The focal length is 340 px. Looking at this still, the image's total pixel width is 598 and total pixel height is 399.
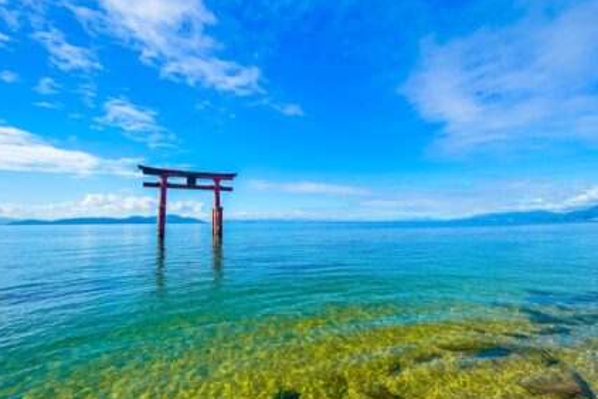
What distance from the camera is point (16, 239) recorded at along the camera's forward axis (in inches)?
2954

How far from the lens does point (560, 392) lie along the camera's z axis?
706 centimetres

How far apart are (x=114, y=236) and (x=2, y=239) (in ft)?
59.7

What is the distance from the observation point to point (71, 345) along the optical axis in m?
12.0

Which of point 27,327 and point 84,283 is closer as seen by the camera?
point 27,327

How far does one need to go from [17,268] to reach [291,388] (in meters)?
31.2

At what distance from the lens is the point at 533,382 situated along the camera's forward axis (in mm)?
7619

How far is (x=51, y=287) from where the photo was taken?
21618 millimetres

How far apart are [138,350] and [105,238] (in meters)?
71.5

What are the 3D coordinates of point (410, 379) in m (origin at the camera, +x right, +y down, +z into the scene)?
(3.03, 4.84, 8.32)

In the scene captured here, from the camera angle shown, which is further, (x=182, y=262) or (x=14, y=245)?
(x=14, y=245)

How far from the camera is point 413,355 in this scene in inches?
381

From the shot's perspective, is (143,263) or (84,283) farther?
(143,263)

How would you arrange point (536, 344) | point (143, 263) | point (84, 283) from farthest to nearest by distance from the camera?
point (143, 263) > point (84, 283) > point (536, 344)

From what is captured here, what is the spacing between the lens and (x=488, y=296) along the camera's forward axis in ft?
52.8

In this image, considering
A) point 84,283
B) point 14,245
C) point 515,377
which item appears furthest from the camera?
point 14,245

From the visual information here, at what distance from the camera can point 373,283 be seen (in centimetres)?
2043

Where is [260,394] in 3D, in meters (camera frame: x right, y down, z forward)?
(-0.83, 4.88, 8.31)

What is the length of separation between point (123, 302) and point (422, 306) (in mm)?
14266

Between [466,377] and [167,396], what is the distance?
7.58 m

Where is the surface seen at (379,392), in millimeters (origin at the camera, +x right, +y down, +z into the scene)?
(2069, 4845, 7880)

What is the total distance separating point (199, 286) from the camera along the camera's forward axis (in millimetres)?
20635

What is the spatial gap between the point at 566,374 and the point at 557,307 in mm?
7550
